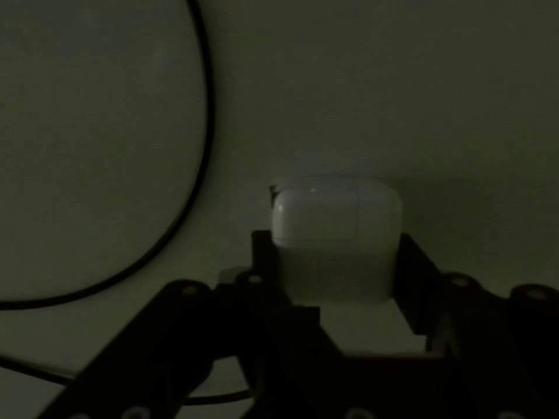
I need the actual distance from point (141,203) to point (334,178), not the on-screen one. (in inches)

The distance is about 3.2 inches.

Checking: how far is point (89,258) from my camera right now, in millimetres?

Estimated at 186 millimetres.

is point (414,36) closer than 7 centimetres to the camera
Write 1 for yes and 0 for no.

0

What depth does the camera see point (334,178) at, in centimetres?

16.9 centimetres, roughly.

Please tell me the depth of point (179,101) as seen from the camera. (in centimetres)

I'd say 16.3 centimetres.

